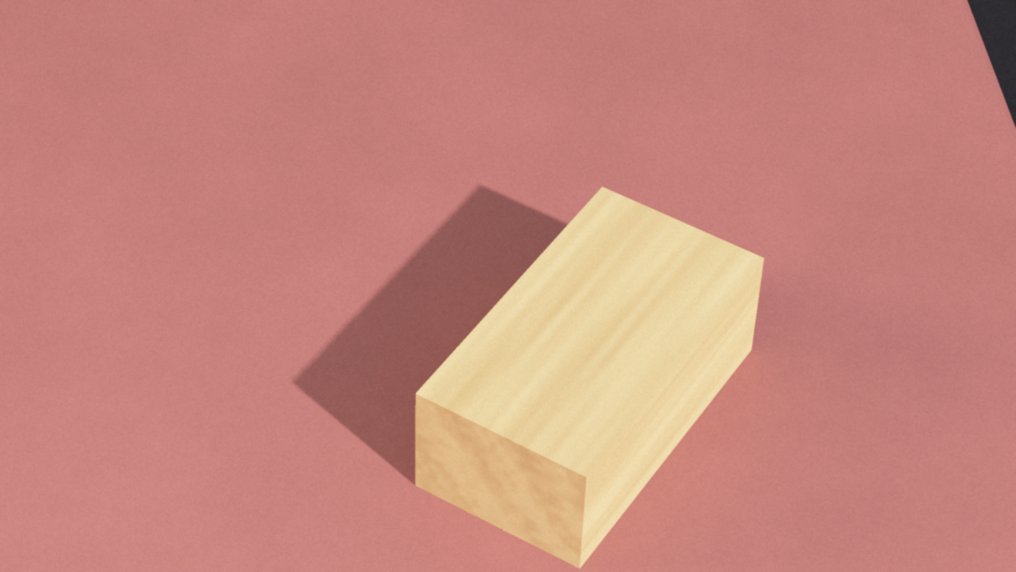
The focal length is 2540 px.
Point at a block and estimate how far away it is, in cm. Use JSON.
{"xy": [586, 374], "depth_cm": 45.8}
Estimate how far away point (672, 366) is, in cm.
46.0
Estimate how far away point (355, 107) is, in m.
0.546
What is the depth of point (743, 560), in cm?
46.1
